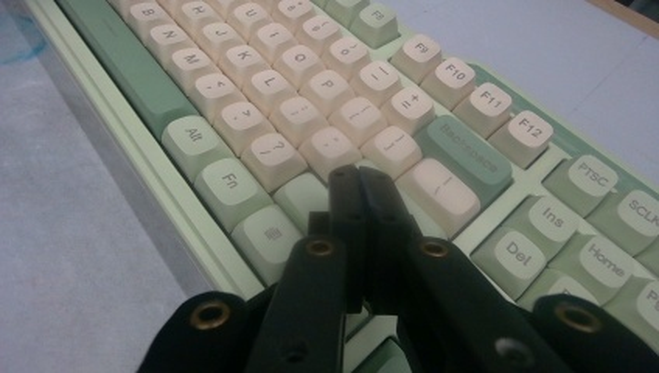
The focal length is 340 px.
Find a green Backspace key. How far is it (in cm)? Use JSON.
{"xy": [465, 154], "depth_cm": 12.2}
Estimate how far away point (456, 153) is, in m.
0.122
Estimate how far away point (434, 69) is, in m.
0.145
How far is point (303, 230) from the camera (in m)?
0.103
